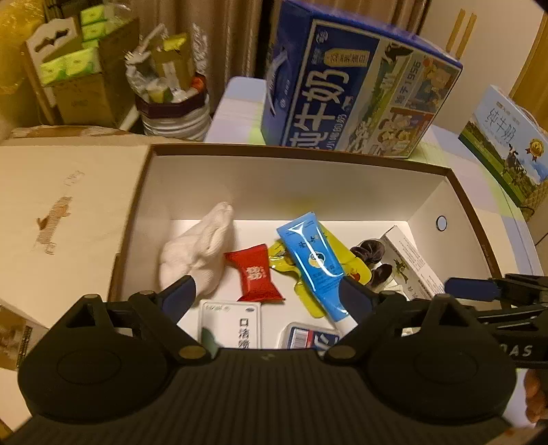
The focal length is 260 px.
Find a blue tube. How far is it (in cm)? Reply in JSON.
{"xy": [303, 238], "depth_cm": 27.3}
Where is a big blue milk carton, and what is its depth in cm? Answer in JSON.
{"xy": [352, 82], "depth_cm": 27.3}
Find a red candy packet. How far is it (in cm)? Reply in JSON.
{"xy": [252, 262], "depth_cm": 25.8}
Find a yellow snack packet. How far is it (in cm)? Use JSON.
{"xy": [280, 262], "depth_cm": 27.7}
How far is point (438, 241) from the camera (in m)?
0.282
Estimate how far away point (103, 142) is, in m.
0.752
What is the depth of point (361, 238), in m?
0.322
